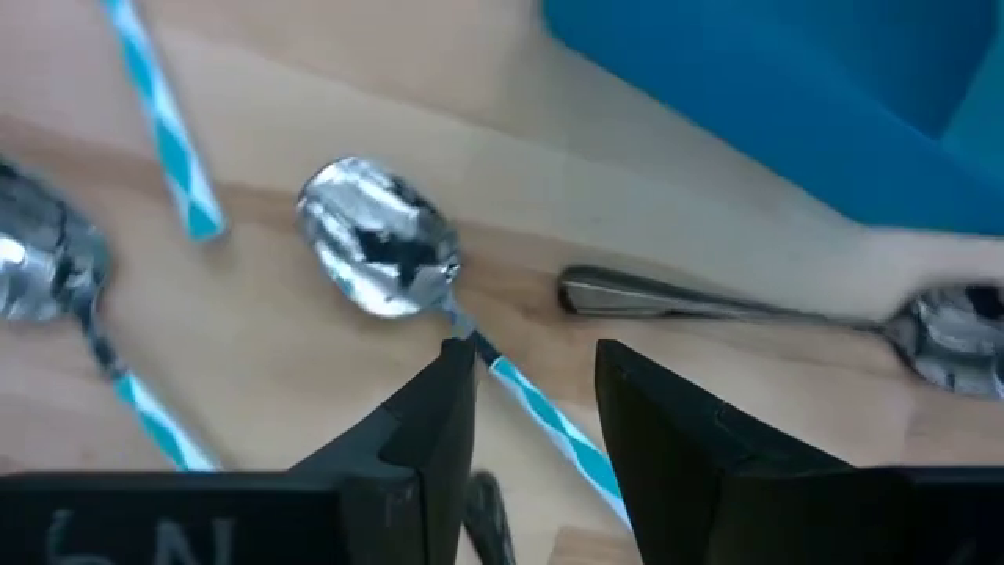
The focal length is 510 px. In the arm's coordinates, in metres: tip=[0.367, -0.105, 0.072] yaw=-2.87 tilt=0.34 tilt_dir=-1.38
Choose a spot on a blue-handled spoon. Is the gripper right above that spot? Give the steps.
Blue-handled spoon: at (377, 259)
Where the gripper would land: (521, 325)
Error right in the image: about -0.049 m
Error up in the image: about 0.023 m
Image right, in the arm's axes = (cos(yaw), sin(yaw)) = (cos(-2.87), sin(-2.87)) = (-0.963, -0.268)
Image up, in the arm's axes = (-sin(yaw), cos(yaw)) = (0.268, -0.963)
Move = error right * image right + error up * image up = -0.049 * (-0.963, -0.268) + 0.023 * (0.268, -0.963) = (0.053, -0.009) m
Target = tip + move = (0.367, -0.105) + (0.053, -0.009) = (0.420, -0.114) m
Distance to move = sqrt(0.053^2 + (-0.009)^2) = 0.054 m
Lined up (within 0.02 m)? 0.054 >= 0.02, so no
